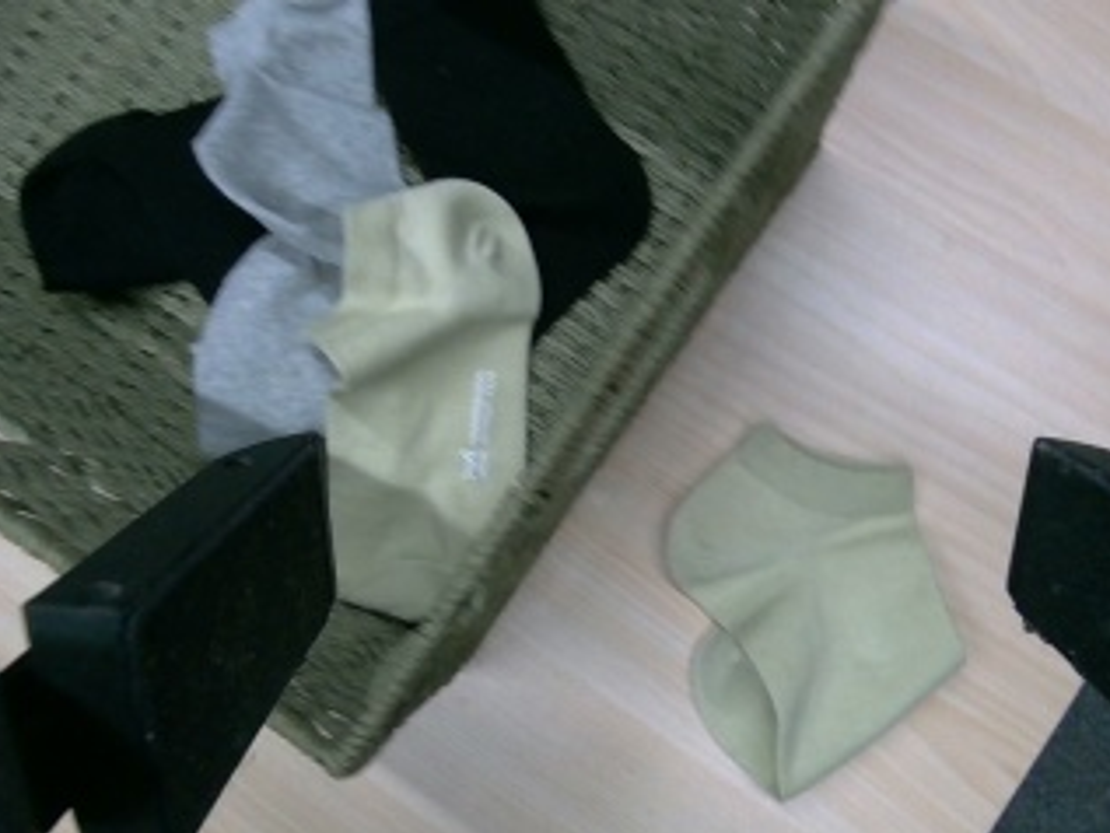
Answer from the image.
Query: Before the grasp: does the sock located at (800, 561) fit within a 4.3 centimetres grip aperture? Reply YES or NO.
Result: NO
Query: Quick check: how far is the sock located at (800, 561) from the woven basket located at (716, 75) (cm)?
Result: approx. 19.3 centimetres
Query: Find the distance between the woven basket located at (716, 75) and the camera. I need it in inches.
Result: approx. 11.8 inches
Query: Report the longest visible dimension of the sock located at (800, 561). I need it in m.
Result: approx. 0.124 metres
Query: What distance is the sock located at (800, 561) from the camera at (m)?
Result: approx. 0.288 metres
